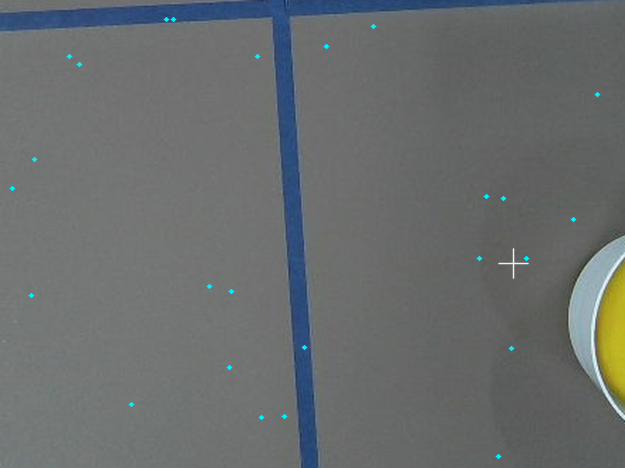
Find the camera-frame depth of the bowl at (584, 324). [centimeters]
About 36.9cm

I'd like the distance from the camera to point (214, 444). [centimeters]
About 37.4cm

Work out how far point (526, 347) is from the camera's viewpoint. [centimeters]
About 39.4cm

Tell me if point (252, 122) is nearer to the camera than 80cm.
Yes

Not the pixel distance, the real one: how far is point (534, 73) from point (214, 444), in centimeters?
About 27.8cm

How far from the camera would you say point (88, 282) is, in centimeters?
About 35.7cm

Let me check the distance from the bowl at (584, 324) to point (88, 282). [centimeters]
About 27.0cm

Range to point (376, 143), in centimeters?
About 37.2cm

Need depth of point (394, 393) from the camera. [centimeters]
About 38.6cm

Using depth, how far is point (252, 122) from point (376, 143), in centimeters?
About 7.1cm

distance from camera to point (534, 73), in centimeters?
About 38.1cm

